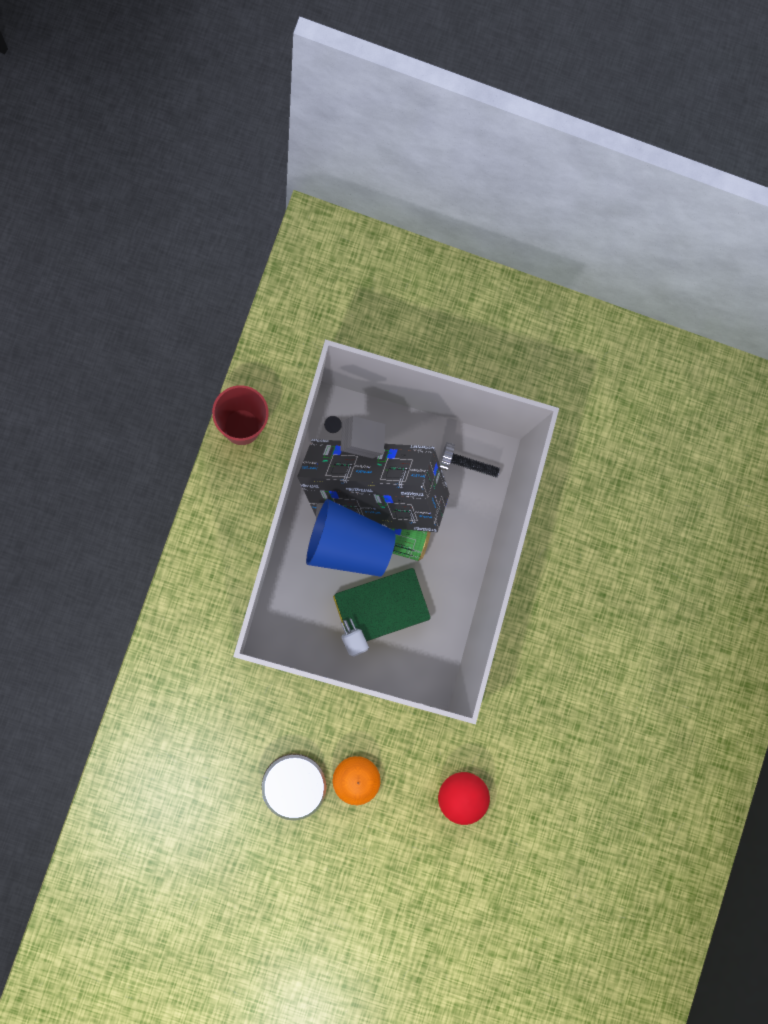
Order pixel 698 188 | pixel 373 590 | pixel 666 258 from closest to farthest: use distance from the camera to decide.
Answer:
1. pixel 698 188
2. pixel 666 258
3. pixel 373 590

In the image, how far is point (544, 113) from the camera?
4.666 feet

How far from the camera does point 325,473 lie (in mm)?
1684

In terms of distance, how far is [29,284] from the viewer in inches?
104.57

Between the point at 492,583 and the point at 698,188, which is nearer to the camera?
the point at 698,188

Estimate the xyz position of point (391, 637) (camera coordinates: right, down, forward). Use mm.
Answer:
(10, 171, 1812)

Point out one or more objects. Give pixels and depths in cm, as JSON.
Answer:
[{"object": "bolt", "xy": [465, 462], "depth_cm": 182.2}, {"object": "block", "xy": [362, 437], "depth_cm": 164.6}]

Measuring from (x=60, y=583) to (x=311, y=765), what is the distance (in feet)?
3.35

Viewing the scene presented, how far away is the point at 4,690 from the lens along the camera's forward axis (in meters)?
2.57

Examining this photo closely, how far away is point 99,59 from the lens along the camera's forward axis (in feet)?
8.92

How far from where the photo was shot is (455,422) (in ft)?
6.08

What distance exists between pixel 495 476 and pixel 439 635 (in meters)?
0.23

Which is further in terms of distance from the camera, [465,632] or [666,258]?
[465,632]

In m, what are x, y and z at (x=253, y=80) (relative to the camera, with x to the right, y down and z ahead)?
(-0.269, -0.888, 2.742)

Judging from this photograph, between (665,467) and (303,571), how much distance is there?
52.9cm

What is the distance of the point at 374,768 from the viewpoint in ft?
5.75

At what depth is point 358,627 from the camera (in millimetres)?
1769

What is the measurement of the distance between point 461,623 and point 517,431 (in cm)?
27.3
